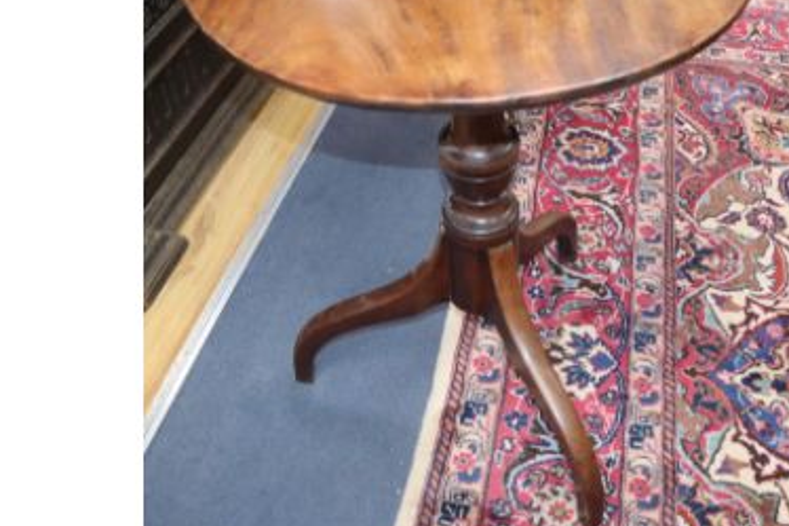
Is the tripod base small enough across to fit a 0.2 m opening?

nope

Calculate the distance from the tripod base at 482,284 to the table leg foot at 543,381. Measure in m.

0.16 m

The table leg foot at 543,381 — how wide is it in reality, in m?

0.04 m

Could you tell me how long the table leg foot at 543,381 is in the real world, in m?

0.39 m

